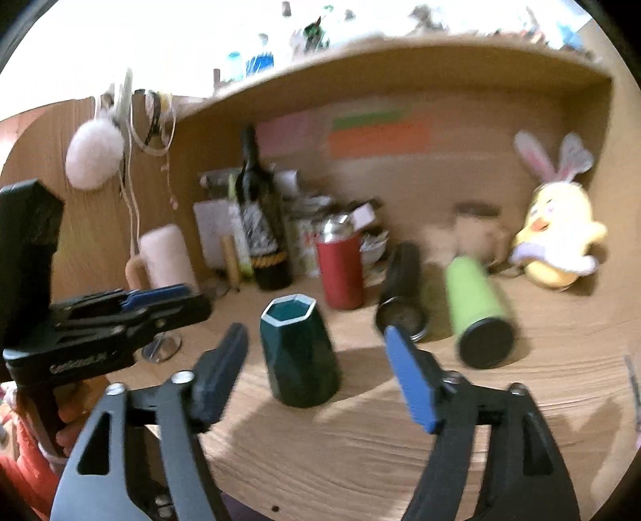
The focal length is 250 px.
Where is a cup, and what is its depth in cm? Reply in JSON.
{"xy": [299, 353], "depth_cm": 18.8}
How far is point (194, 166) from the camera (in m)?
0.466
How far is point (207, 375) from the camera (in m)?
0.074
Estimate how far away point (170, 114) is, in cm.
34.2
